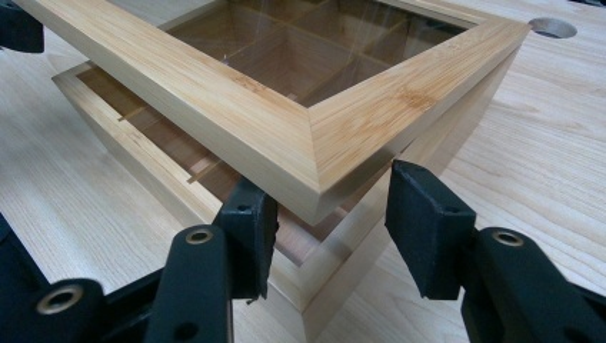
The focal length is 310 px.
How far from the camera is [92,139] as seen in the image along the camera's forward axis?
0.910 feet

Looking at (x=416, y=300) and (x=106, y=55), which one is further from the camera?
(x=416, y=300)

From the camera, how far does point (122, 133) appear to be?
0.567ft

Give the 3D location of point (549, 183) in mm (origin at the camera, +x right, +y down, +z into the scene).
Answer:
(182, 9, 228)

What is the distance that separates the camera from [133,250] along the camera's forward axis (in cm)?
20.8

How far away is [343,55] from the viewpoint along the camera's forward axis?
218 millimetres

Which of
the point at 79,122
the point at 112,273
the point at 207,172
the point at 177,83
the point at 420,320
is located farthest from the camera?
the point at 79,122

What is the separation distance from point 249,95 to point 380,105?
3.9cm

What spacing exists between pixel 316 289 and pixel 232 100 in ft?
0.251

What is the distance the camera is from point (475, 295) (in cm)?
6.7

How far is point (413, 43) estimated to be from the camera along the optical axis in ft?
0.828

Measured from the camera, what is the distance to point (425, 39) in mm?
244

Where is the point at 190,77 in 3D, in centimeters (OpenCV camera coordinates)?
(-3.3, -2.8, 9.2)

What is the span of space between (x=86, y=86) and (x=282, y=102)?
0.180 m

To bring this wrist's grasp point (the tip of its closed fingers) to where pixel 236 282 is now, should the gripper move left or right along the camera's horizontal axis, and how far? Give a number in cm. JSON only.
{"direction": "left", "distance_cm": 2.4}

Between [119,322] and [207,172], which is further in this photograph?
[207,172]

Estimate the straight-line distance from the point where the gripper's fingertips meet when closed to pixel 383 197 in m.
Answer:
0.031

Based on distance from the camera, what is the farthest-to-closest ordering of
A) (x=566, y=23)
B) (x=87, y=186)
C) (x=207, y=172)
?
(x=566, y=23) → (x=87, y=186) → (x=207, y=172)

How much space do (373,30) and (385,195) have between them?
0.194m

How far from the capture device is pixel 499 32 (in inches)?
7.71

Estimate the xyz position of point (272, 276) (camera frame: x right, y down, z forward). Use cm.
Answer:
(-1.2, 4.1, 12.0)

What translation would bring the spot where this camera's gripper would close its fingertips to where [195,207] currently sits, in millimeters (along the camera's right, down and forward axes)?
(-56, 10, 25)

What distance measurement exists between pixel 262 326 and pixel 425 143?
133 mm

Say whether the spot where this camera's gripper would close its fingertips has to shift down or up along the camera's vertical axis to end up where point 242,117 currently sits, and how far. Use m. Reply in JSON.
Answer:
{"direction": "up", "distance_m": 0.020}

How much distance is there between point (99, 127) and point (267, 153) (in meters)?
0.171

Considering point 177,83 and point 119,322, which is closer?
point 119,322

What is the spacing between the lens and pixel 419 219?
0.260 ft
